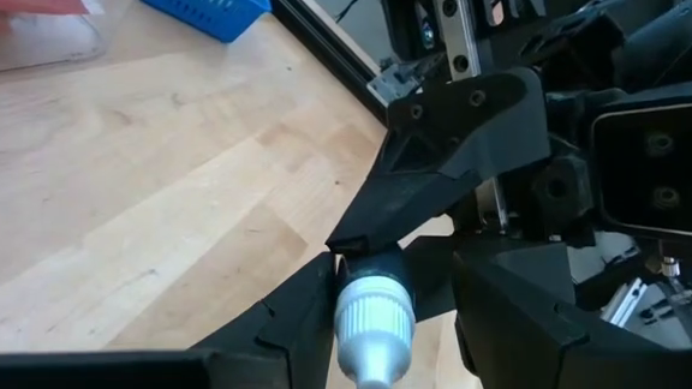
What is the distance between the point at column 572, row 220 and the point at column 238, row 193, measured point to point, in meters? Reply in plain English.
Around 0.209m, point to point.

Distance, the point at column 31, row 102 to the point at column 261, row 65, in meters? Reply in plain English.
About 0.221m.

How far is it from the point at column 41, row 247 over to the point at column 61, row 48, in meters? Reply in plain English.
The distance is about 0.131m.

The point at column 41, row 247 and the point at column 61, row 48: how much farther off is the second one, in meters? Reply in plain English.
Approximately 0.059m.

Estimate depth: the point at column 261, row 65. I need it in meters. Reply in plain English.
0.402m.

Estimate how far from the lens the point at column 31, row 102 is. I need it in meters. Reply in plain English.
I'd say 0.216m.

Which has the larger distance to the camera, the point at column 238, row 193 or the point at column 452, row 198? Reply in plain English.
It's the point at column 238, row 193.

How far away from the viewer does the point at column 572, row 220 sit, in meters? Reply in plain English.
Depth: 0.136m.

